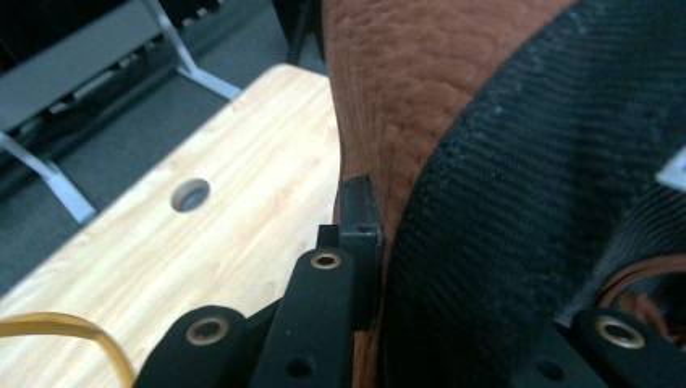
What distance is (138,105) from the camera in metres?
1.651

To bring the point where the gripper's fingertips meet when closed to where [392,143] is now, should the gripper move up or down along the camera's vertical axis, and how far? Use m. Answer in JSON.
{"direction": "up", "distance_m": 0.020}

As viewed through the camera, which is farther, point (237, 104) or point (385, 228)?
point (237, 104)

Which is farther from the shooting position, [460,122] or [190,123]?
[190,123]

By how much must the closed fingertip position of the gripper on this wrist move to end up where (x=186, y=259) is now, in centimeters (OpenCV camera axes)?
(-17.5, 6.2, 25.8)

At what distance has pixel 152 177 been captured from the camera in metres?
0.456

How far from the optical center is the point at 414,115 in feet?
0.267

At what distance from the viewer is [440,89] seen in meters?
0.077

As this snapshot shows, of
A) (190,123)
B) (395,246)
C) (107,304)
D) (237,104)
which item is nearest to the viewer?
(395,246)

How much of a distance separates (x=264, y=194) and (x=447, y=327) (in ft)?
1.173

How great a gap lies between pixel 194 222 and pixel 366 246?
360mm

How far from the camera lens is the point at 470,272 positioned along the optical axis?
6.1 centimetres

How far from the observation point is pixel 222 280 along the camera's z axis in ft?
1.145

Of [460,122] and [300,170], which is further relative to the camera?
[300,170]

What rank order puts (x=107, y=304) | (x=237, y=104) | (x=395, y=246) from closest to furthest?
(x=395, y=246) → (x=107, y=304) → (x=237, y=104)

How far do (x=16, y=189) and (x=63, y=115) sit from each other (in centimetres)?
46.1

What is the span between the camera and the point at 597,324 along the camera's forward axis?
6.0 centimetres

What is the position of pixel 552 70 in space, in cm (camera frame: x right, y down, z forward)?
(3.7, -2.2, 6.1)

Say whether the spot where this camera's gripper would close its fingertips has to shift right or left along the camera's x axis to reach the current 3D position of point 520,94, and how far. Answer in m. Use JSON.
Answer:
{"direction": "right", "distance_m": 0.022}

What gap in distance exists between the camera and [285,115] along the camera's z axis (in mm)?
479

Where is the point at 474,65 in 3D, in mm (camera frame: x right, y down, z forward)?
(27, -27, 72)

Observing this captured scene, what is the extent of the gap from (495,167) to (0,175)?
2.096 metres

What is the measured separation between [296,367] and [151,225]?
41.8cm

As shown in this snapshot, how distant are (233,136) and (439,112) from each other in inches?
17.19

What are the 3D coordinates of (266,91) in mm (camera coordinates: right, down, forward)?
(-114, -152, 518)

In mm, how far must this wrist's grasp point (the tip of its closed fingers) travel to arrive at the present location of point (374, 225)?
27

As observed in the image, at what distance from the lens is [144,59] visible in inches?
74.69
